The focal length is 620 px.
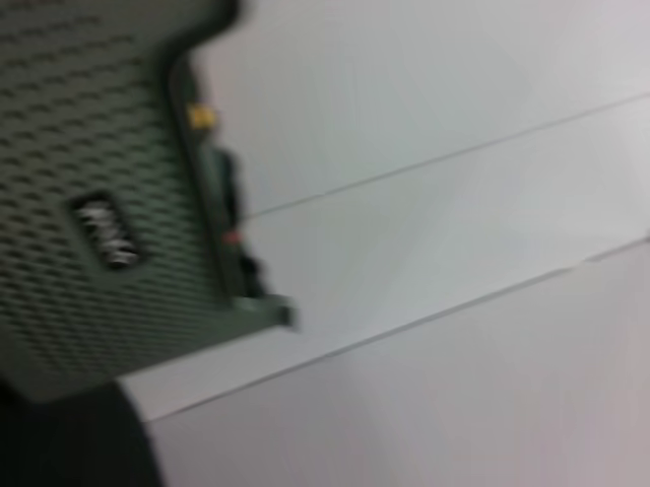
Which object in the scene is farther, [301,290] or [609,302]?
[609,302]

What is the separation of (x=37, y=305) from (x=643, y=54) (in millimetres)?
759

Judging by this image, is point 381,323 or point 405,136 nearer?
point 405,136

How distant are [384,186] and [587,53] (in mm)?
280

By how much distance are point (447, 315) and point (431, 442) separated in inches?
8.64

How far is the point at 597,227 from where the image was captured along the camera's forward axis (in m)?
1.047

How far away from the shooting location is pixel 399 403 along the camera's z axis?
96.7cm

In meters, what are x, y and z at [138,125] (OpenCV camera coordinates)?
(-0.077, -0.052, 0.265)

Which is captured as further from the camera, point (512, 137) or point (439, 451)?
point (439, 451)

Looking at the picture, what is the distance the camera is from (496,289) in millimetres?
1067

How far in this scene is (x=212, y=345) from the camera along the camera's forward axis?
0.414 m

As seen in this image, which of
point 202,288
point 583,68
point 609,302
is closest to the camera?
point 202,288

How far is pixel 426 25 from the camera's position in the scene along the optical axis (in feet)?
1.989

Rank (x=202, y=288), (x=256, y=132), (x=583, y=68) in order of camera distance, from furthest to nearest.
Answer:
(x=583, y=68)
(x=256, y=132)
(x=202, y=288)

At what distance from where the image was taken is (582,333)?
104.5cm

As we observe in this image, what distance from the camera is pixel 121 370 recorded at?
15.59 inches

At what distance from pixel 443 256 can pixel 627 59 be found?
1.138ft

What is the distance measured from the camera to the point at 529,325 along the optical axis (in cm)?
104.9

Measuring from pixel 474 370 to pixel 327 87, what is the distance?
0.583 meters

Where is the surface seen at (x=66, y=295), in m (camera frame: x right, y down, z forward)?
(-0.129, 0.025, 0.319)

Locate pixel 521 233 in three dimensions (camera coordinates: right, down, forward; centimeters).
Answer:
(31.4, -2.1, 96.2)

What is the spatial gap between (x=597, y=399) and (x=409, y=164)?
532 millimetres

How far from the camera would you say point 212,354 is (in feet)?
2.841
